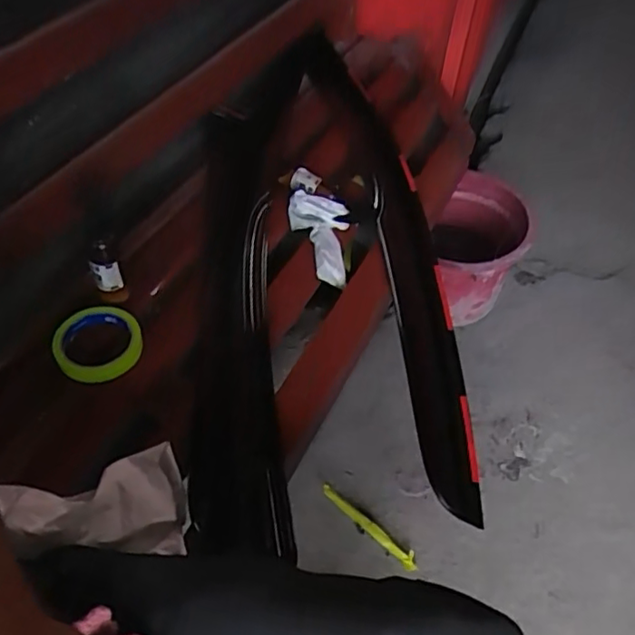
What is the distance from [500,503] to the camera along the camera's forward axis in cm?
114.7

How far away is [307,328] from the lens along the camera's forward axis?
156.1 cm

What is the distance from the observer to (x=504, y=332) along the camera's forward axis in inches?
58.25

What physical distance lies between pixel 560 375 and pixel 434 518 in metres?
0.493

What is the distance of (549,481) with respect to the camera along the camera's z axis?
3.872 feet

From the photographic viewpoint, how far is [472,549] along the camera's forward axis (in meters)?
1.077

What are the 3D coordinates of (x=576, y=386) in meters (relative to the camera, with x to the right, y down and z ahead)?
(0.582, 0.156, 1.357)

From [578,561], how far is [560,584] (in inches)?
2.24

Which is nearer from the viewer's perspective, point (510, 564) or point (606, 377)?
point (510, 564)

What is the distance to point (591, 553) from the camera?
3.546 ft

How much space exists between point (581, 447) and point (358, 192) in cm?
69.2

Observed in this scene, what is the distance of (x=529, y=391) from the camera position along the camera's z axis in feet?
4.408

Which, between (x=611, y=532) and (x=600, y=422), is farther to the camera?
(x=600, y=422)

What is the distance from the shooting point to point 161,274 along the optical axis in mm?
1055

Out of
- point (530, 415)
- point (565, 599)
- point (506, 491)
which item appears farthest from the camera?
point (530, 415)

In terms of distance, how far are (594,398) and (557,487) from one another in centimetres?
25.9

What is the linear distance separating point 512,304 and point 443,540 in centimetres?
71.0

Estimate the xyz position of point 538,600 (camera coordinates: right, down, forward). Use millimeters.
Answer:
(376, 482, 1027)

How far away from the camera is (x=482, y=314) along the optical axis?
1.490 metres

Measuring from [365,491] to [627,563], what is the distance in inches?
18.79

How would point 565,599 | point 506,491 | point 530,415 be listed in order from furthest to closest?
point 530,415, point 506,491, point 565,599

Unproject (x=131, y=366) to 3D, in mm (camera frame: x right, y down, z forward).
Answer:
(-223, 58, 727)

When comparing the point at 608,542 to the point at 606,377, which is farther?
the point at 606,377
